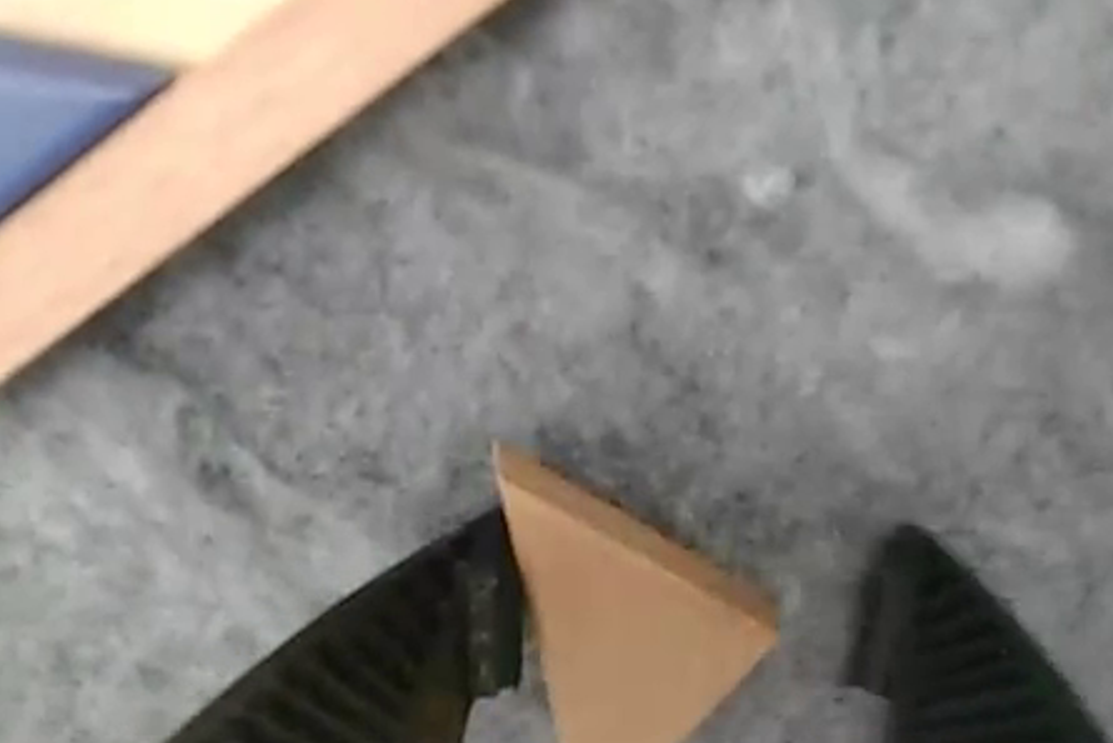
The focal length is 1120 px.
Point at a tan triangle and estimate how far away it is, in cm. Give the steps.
Pixel: (631, 636)
Edges: (535, 644), (767, 591)
Size in pixels = sqrt((767 - 535)^2 + (644 - 591)^2) = 238 px
Actual size ≈ 2.5 cm
Distance from the camera = focal length * actual size / size in pixels = 1120 * 2.5 / 238 = 11.8 cm
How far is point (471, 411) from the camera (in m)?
0.113
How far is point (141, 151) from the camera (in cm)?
9.3
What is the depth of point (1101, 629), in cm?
12.4
